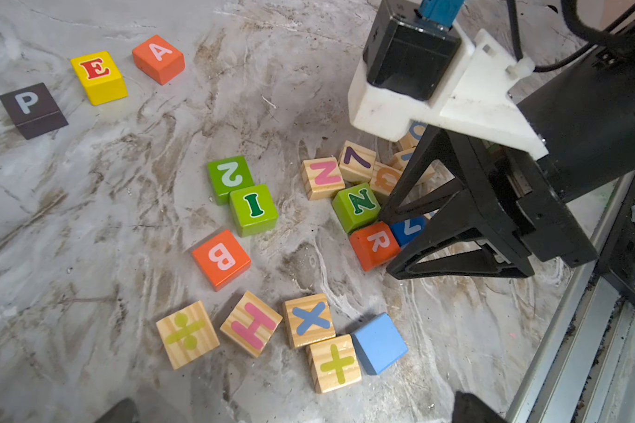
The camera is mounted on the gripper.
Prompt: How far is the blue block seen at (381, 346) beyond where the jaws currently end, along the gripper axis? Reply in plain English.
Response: In the pointing direction, the distance still to close between the jaws and the blue block seen at (381, 346) is 0.100 metres.

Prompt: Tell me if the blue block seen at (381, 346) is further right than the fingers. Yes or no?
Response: Yes

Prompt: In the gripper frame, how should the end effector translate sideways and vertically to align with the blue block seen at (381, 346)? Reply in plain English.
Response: To center the blue block seen at (381, 346) on the tool axis, the gripper moves 0.057 metres right and 0.076 metres down.

